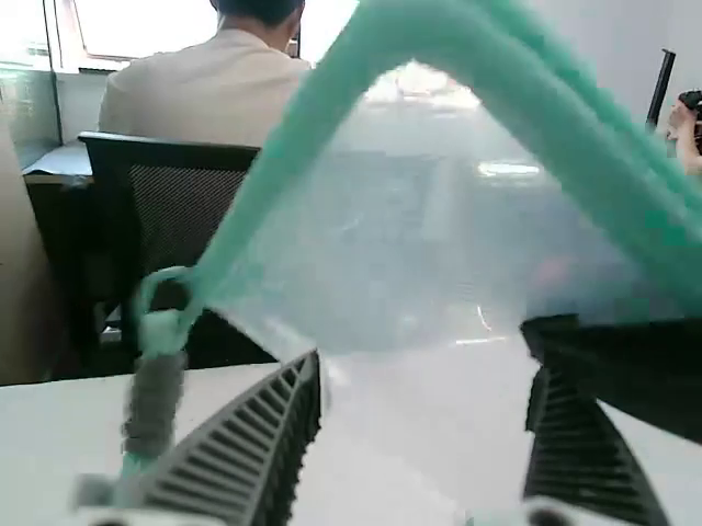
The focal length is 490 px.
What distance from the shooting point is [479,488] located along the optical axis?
0.418 meters

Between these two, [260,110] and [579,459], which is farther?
[260,110]

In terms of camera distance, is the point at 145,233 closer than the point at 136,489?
No

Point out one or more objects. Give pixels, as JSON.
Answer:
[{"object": "lit window", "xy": [131, 21]}, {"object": "black mesh chair", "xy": [166, 208]}]

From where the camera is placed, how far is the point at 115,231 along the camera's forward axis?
0.678 m

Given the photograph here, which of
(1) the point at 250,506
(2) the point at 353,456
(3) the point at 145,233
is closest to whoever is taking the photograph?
(1) the point at 250,506

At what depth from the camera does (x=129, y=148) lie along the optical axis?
635 millimetres

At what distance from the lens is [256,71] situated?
787 millimetres

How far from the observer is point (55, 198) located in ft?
4.546

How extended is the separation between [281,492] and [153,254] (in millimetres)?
669

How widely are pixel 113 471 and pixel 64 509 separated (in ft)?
0.152

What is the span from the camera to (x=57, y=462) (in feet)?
1.413

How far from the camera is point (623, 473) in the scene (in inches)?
3.09

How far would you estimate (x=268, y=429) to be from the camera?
0.096 metres

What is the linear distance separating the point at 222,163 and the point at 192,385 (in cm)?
29.2

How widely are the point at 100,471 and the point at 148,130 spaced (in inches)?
20.83

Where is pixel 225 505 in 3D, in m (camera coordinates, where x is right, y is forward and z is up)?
(-0.020, 0.078, -0.038)

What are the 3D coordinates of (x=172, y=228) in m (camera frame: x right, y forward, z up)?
(-0.249, 0.690, 0.052)
